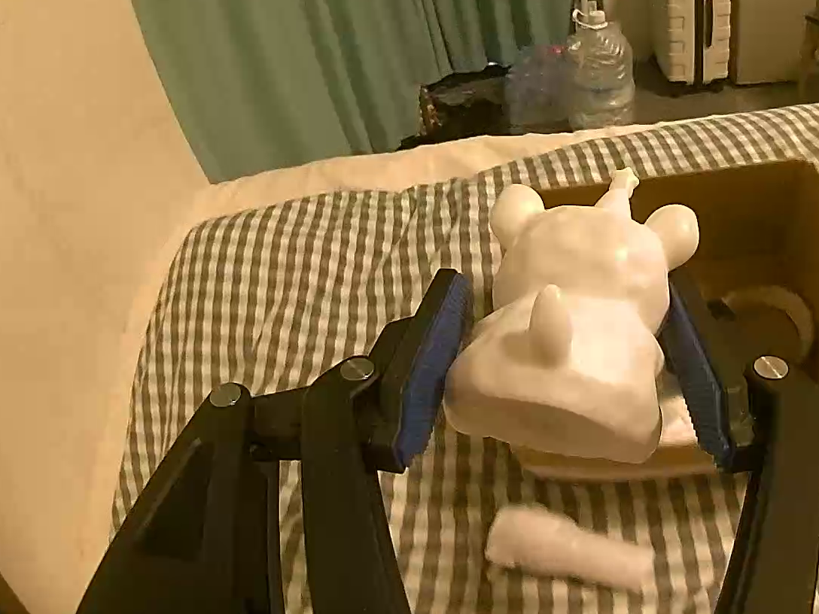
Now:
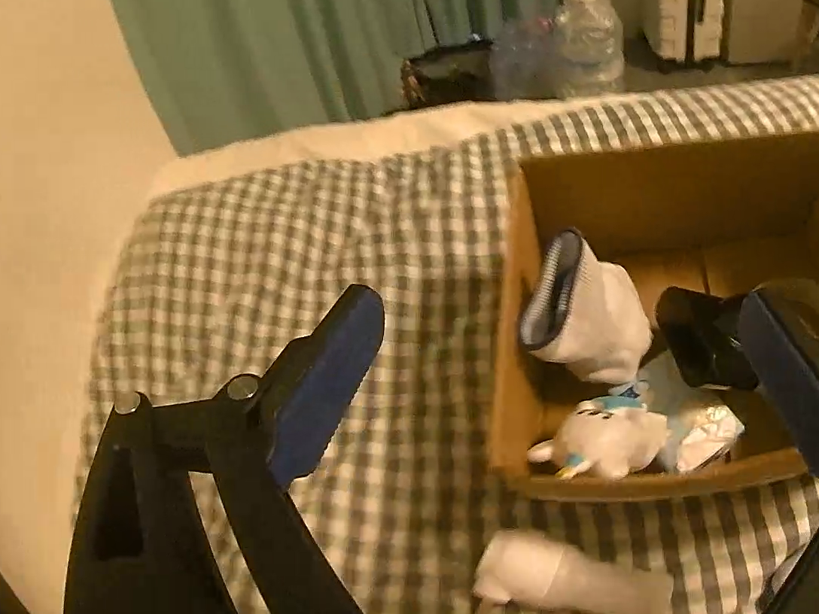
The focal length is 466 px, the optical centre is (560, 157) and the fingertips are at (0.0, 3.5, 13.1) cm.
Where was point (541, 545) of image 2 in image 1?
[542, 518]
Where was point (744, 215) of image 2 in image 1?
[728, 235]
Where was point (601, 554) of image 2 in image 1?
[594, 528]
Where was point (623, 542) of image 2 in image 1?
[614, 518]
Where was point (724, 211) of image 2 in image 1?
[709, 232]
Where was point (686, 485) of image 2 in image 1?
[669, 468]
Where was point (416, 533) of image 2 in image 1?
[437, 508]
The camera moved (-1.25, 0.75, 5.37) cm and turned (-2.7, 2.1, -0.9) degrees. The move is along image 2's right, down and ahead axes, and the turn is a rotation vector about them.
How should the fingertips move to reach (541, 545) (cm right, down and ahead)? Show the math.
In image 1: (542, 518)
Lens distortion: too large to triangulate
Estimated depth ≈ 17.7 cm
Right of the camera ≈ -1.0 cm
Down from the camera ≈ 20.0 cm
Offset = (right, down, depth) − fingertips = (-1.0, 20.0, 17.7) − (0.0, 3.5, 13.1) = (-1.0, 16.5, 4.6) cm
Between the fingers? no
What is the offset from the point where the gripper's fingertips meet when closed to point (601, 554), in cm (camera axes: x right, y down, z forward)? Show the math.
In image 1: (594, 528)
Lens distortion: too large to triangulate
Estimated depth ≈ 19.0 cm
Right of the camera ≈ 2.3 cm
Down from the camera ≈ 22.5 cm
Offset = (right, down, depth) − fingertips = (2.3, 22.5, 19.0) − (0.0, 3.5, 13.1) = (2.3, 19.0, 5.9) cm
Between the fingers? no
